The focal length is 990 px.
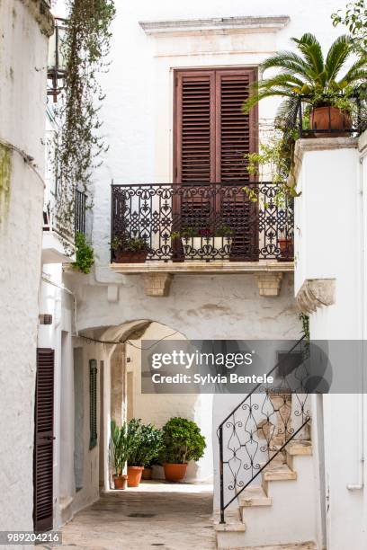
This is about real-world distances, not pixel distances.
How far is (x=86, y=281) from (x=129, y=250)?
1122 millimetres

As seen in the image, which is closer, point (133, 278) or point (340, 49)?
point (340, 49)

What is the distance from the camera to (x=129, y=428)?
20.8 metres

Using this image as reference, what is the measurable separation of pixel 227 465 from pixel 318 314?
15.5ft

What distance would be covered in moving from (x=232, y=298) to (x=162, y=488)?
19.5 ft

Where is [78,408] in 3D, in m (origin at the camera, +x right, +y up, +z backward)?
(-1.71, -2.18, -16.16)

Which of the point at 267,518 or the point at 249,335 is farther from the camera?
the point at 249,335

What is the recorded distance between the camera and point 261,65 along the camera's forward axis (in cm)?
1164

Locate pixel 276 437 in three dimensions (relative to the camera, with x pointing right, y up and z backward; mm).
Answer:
(1384, -2414, -14695)

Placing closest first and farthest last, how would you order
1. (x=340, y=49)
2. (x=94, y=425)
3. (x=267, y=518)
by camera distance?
(x=340, y=49)
(x=267, y=518)
(x=94, y=425)

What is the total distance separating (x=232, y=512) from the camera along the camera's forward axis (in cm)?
1359

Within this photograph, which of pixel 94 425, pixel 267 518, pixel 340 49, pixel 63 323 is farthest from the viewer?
pixel 94 425

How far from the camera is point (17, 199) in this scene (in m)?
5.98

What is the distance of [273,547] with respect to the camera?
12109 millimetres

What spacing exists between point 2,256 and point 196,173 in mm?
9710

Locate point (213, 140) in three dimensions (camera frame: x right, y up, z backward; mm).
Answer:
(465, 2076, -15258)

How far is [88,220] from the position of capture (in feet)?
49.7

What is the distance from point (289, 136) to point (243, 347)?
4.63 meters

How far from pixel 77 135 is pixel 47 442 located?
4269 millimetres

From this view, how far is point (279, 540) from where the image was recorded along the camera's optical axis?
12.3m

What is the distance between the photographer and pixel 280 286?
48.7 feet

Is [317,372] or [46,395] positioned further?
[46,395]

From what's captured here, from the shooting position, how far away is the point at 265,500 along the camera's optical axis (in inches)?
485
